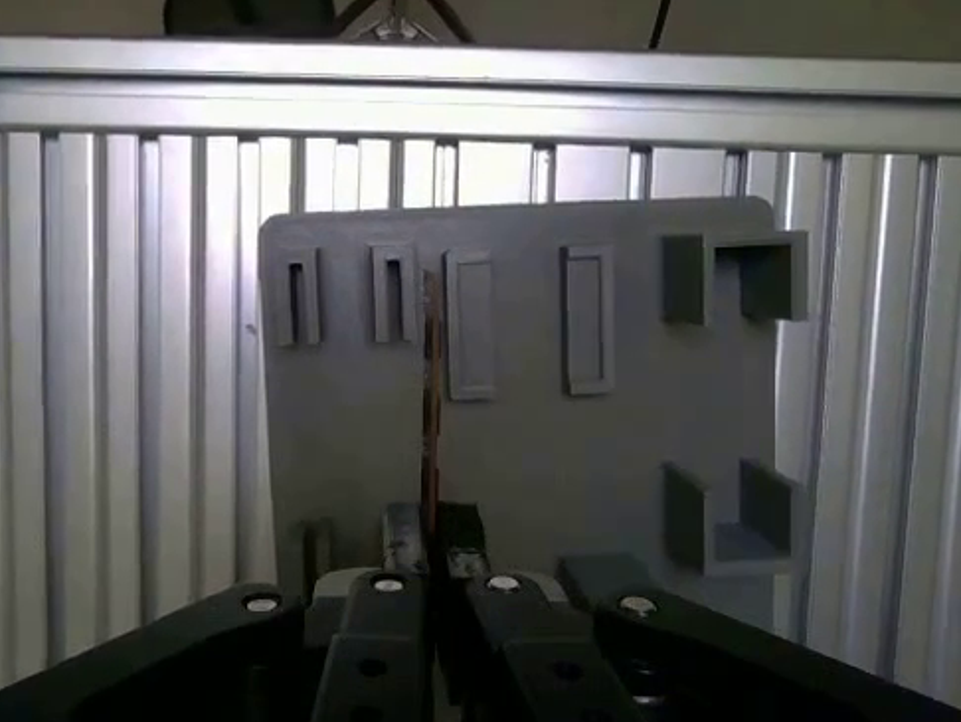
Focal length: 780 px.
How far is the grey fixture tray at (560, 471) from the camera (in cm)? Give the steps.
Actual span: about 20.5 cm
Opposite edges: (269, 411), (772, 411)
Span in the image = 772 - 269 = 503 px
Depth = focal length * actual span / span in the image = 780 * 20.5 / 503 = 31.8 cm
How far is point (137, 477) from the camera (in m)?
0.322
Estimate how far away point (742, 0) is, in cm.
118.2
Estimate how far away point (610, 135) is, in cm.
31.4
